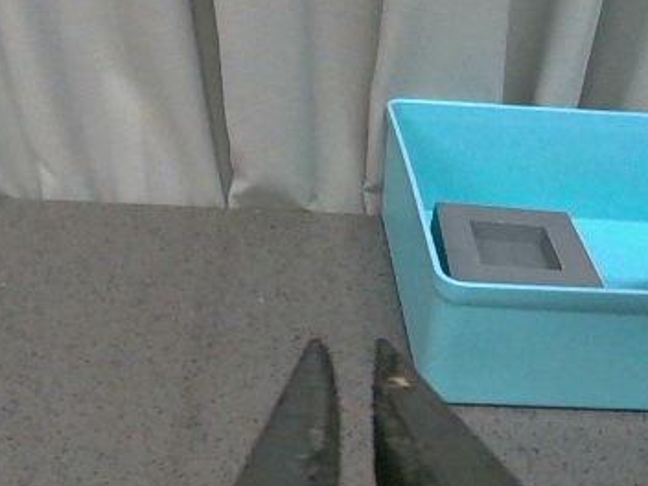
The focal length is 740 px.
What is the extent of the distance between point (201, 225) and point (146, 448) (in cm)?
23.6

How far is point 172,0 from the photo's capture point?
0.527 m

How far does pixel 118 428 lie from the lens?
427 mm

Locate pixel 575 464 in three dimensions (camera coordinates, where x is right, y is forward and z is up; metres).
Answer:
(0.145, 0.440, -0.129)

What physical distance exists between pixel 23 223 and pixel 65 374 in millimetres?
188

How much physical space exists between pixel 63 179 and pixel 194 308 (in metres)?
0.187

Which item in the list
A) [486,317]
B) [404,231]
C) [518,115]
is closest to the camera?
[486,317]

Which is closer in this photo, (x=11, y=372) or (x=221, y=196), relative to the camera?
(x=11, y=372)

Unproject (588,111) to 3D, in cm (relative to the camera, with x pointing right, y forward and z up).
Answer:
(21.5, 61.4, 10.8)

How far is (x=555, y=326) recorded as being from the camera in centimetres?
42.4

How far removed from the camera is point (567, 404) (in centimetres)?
46.9

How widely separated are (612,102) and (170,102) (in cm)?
37.1

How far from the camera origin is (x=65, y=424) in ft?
1.392

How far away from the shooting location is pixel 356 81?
1.957 ft

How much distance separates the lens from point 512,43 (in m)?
0.592

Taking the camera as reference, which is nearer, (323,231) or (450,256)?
(450,256)

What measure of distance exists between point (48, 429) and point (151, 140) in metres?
0.267

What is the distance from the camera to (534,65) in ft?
1.999

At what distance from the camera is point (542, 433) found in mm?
458

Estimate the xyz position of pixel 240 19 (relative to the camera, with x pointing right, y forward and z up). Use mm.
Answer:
(-60, 514, 158)

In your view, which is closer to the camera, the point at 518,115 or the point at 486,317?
the point at 486,317

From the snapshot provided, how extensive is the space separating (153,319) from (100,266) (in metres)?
0.078

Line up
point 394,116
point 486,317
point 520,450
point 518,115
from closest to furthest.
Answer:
point 486,317 < point 520,450 < point 394,116 < point 518,115
